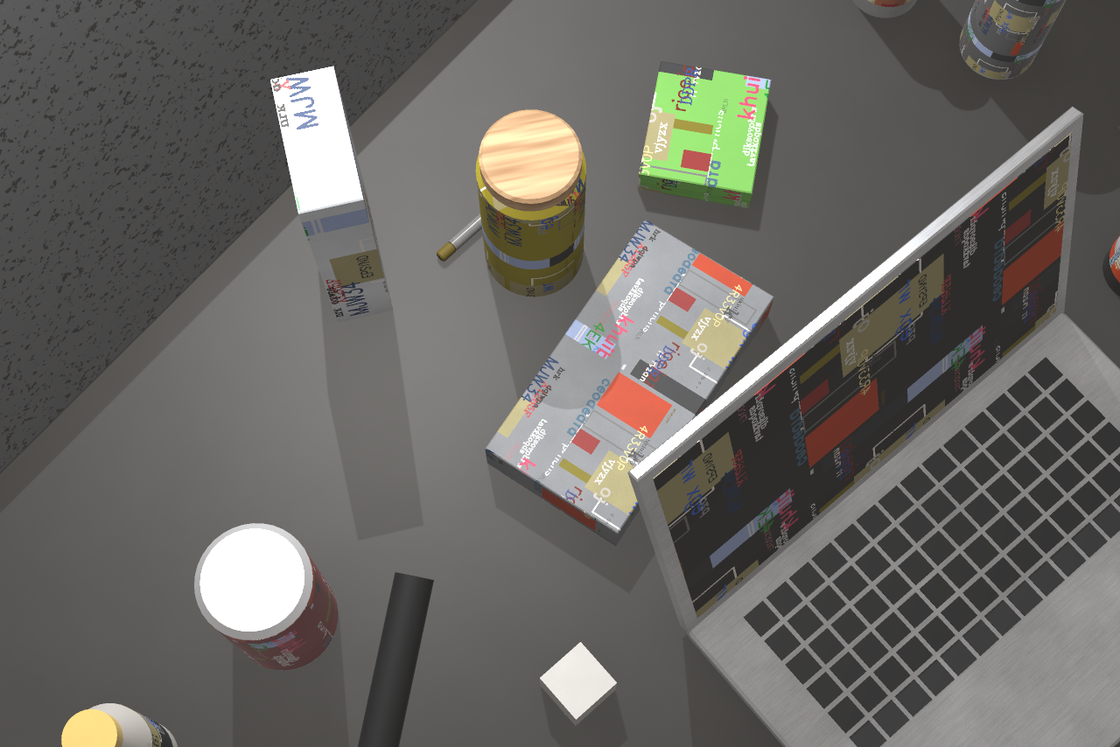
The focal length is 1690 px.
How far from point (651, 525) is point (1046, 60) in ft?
1.610

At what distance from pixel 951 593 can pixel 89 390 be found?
0.565 meters

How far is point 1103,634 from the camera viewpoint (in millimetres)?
1037

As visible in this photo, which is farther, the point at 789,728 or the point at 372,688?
the point at 789,728

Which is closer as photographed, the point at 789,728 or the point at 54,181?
the point at 789,728

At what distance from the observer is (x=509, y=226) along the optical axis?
1.009 meters

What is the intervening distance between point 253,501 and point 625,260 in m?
0.284

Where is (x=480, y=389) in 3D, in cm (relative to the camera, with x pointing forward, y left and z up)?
(109.9, 5.2, -1.1)

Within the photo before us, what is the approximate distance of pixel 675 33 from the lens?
46.50 inches

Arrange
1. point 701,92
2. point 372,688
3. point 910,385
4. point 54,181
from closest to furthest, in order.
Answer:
1. point 372,688
2. point 910,385
3. point 701,92
4. point 54,181

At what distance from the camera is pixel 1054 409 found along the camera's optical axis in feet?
3.548

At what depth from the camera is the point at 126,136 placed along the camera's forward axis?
1.439m

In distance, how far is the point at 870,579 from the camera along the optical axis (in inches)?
41.25

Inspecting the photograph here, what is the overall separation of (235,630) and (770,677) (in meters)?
0.326

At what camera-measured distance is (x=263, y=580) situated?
36.86 inches

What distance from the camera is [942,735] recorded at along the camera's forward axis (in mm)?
1018

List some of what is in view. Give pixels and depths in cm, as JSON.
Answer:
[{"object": "box", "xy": [704, 134], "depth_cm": 112.9}]

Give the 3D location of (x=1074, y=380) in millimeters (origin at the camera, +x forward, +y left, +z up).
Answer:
(1089, -331, -4)
